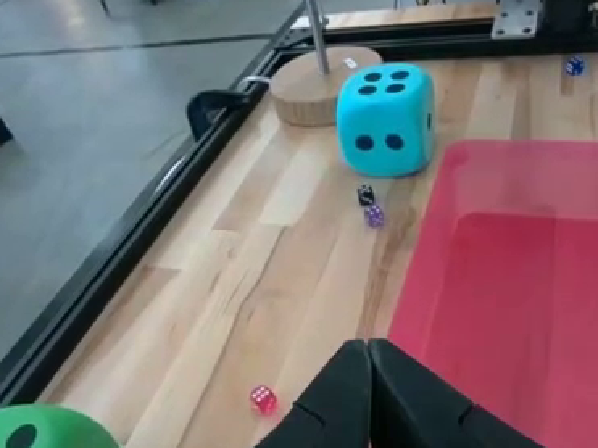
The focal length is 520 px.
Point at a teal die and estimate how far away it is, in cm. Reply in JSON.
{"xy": [386, 102], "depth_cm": 45.7}
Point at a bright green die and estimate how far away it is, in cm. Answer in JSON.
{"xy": [20, 439], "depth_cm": 27.9}
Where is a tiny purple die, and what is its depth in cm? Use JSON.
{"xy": [374, 215], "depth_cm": 46.1}
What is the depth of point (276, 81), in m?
0.640
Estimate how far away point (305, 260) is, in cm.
44.9
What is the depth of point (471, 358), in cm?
34.9
